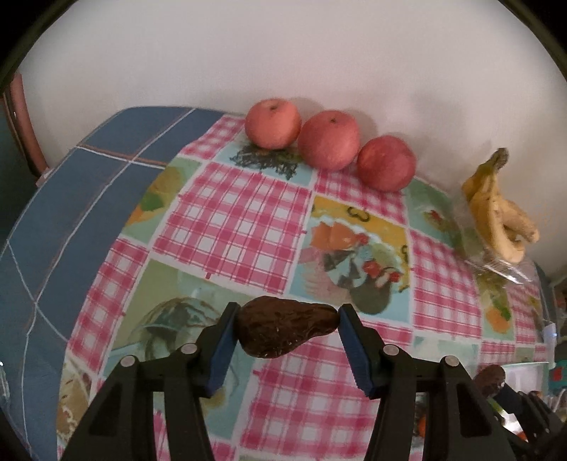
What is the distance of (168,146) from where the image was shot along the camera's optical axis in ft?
0.791

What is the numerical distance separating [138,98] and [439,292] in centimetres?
60.5

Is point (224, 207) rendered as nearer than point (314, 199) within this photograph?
Yes

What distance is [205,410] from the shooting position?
0.115 metres

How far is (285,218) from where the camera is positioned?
0.665 feet

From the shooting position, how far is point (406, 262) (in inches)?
7.97

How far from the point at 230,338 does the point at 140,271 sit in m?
0.123

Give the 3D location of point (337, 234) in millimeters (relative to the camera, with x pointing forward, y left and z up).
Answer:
(204, -48, 14)

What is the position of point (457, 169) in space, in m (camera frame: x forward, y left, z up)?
(0.268, -0.290, 0.136)

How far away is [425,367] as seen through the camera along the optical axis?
60 millimetres

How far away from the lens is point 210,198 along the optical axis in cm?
20.1

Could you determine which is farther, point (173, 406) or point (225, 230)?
point (225, 230)

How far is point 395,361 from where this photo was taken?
6.2cm

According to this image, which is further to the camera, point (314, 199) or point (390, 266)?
point (314, 199)

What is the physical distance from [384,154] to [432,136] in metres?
0.132

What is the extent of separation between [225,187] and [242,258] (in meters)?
0.083

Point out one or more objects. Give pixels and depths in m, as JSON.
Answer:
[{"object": "pear-shaped avocado", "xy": [284, 328], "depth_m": 0.092}]

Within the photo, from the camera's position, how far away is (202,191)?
20.4 centimetres
